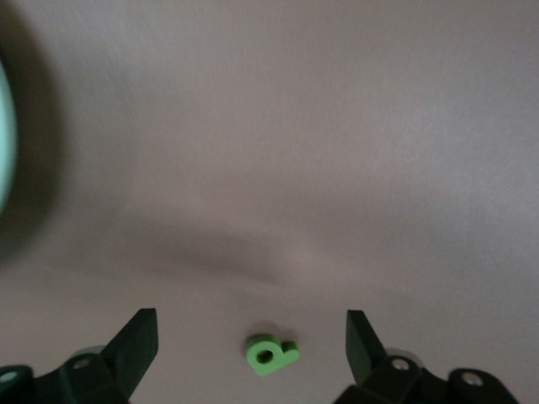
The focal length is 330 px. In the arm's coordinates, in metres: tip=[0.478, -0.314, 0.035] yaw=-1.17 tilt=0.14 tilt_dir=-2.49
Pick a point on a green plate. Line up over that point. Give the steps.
Green plate: at (8, 138)
Going straight down, the gripper lands at: (253, 287)
Offset right in the image ≈ -0.111 m
Offset up in the image ≈ 0.096 m
Image right, in the arm's axes = (cos(yaw), sin(yaw)) = (cos(-1.17), sin(-1.17)) = (0.390, -0.921)
Image up, in the arm's axes = (-sin(yaw), cos(yaw)) = (0.921, 0.390)
Move = offset right × image right + offset up × image up = -0.111 × (0.390, -0.921) + 0.096 × (0.921, 0.390) = (0.045, 0.140) m
Goal = tip + move = (0.478, -0.314) + (0.045, 0.140) = (0.523, -0.174) m
Distance to move = √(0.045² + 0.140²) = 0.147 m
Lined up to begin with (within 0.02 m)? 0.147 ≥ 0.02, so no
